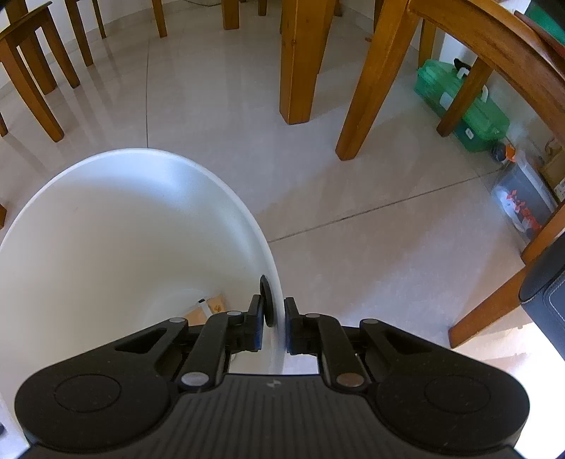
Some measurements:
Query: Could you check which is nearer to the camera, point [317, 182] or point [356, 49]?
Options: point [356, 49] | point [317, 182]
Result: point [317, 182]
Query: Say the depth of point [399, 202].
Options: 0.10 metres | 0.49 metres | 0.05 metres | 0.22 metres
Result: 0.49 metres
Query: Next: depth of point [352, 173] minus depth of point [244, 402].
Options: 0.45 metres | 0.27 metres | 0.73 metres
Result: 0.45 metres
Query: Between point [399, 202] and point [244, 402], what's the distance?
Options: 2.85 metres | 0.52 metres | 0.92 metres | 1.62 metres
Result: 0.52 metres
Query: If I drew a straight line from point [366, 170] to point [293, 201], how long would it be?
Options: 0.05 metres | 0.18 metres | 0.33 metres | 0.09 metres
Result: 0.18 metres
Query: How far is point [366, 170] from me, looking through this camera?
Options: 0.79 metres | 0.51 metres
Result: 0.51 metres
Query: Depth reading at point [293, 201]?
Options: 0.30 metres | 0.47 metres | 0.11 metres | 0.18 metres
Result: 0.47 metres
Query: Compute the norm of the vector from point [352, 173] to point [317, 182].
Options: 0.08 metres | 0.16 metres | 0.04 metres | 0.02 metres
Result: 0.08 metres
